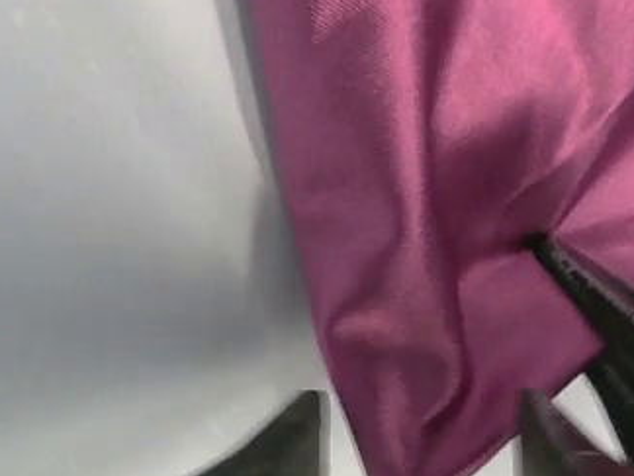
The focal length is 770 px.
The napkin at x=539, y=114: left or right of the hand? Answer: Right
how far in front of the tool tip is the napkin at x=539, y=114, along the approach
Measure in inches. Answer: ~2.1in
